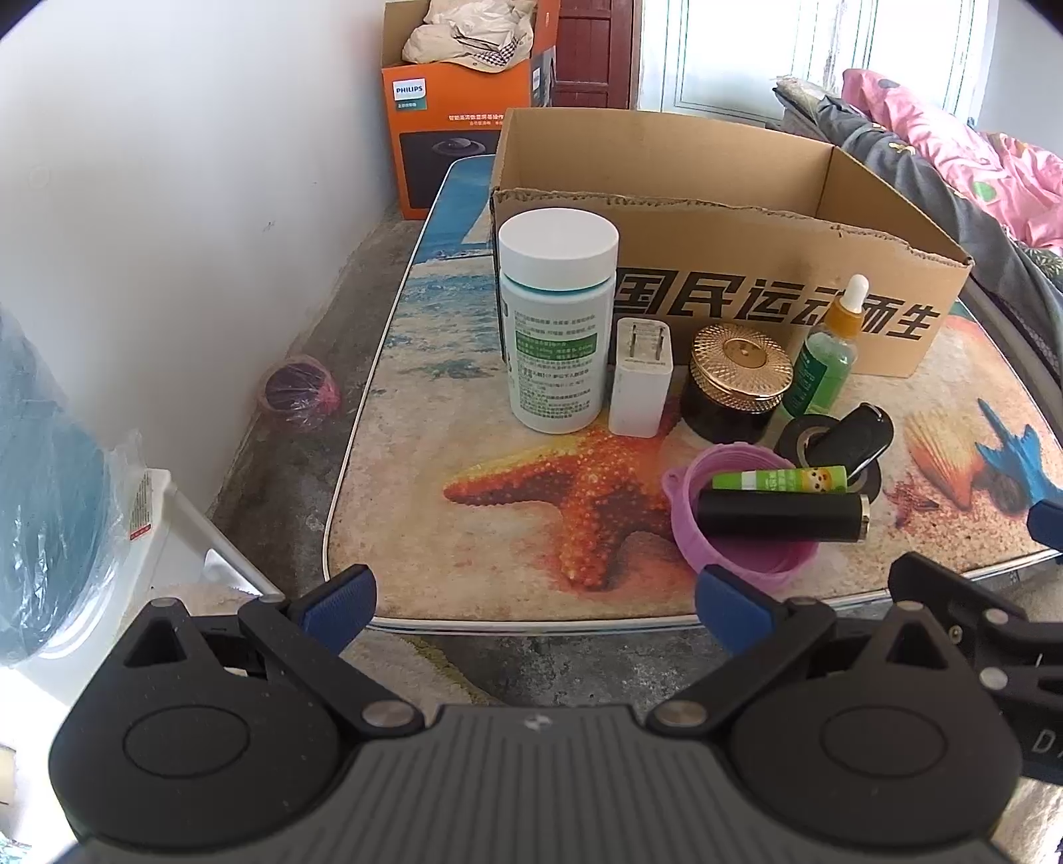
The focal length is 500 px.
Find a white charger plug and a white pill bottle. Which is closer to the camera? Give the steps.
White charger plug: pixel (640, 382), depth ≈ 23.8 cm
White pill bottle: pixel (555, 253), depth ≈ 18.8 cm
Compare the depths: 18.8 < 23.8
Closer: white pill bottle
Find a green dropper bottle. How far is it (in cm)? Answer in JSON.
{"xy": [828, 352], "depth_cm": 23.1}
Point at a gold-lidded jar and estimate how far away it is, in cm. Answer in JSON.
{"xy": [739, 379], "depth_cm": 23.2}
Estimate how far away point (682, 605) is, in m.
0.208
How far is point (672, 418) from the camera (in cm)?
27.6
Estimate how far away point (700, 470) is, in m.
0.223
